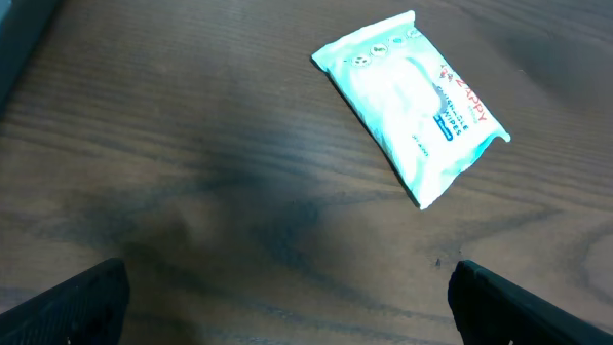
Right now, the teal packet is 15.2 centimetres from the gripper tips.
